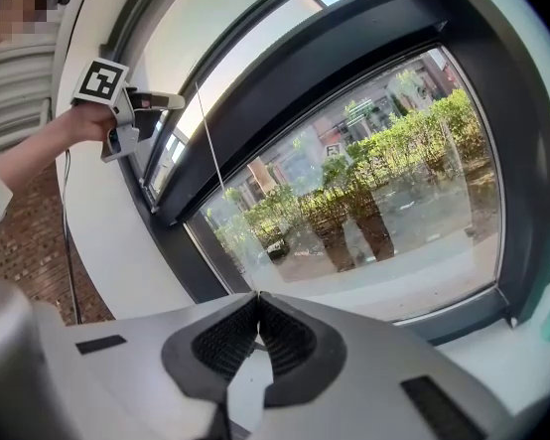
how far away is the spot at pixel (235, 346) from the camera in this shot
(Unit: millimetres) 75 millimetres
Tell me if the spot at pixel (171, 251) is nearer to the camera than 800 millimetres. yep
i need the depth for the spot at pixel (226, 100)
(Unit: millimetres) 203 millimetres
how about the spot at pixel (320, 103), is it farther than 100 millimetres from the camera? yep
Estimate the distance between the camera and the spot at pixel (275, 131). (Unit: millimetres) 265 millimetres
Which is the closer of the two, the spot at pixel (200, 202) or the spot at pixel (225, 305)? the spot at pixel (225, 305)
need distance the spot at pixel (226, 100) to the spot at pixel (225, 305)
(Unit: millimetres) 284 millimetres
